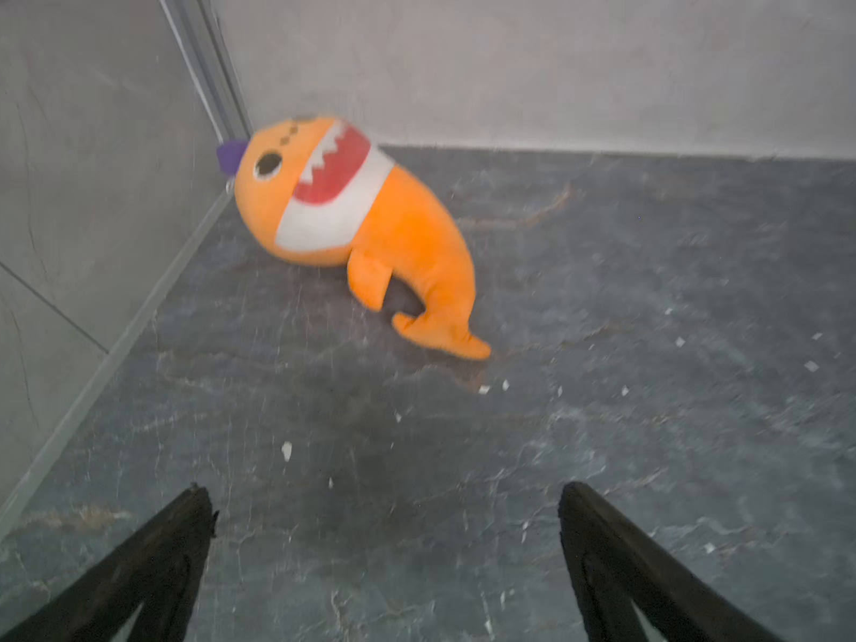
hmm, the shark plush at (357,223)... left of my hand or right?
Left.
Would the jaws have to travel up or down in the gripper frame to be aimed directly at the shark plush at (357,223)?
Up.
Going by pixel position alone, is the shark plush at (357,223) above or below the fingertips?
Above.
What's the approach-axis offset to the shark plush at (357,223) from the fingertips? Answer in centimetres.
18.7 centimetres.
